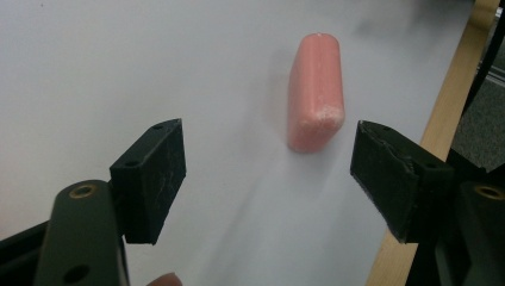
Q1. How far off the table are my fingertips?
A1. Approximately 9.4 cm.

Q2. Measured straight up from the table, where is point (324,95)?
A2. Approximately 5.5 cm.

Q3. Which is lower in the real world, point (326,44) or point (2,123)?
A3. Point (2,123).

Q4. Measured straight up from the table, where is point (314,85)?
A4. Approximately 5.3 cm.

